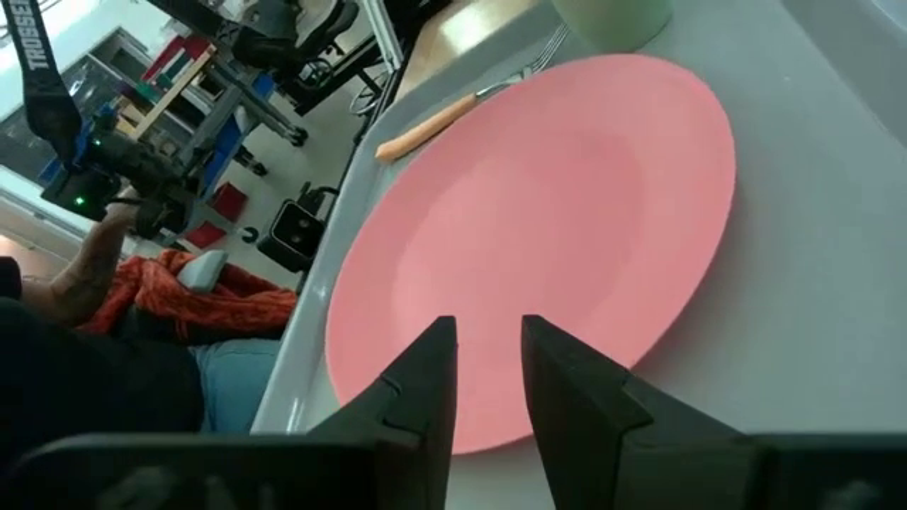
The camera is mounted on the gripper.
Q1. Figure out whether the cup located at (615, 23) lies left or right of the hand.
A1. The cup located at (615, 23)? right.

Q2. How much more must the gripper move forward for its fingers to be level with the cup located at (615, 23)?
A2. Approx. 21.9 cm.

